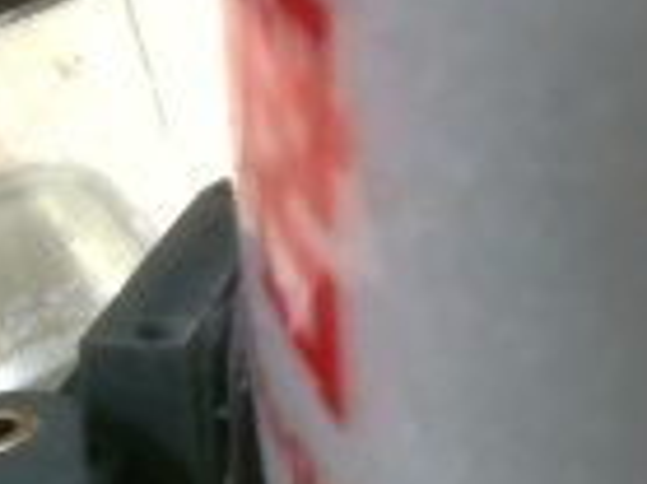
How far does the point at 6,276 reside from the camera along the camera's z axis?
17.1 centimetres

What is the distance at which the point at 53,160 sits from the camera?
164 mm

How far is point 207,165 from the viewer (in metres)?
0.225

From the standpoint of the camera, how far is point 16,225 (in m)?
0.167

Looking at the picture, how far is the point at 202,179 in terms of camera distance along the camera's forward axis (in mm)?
222
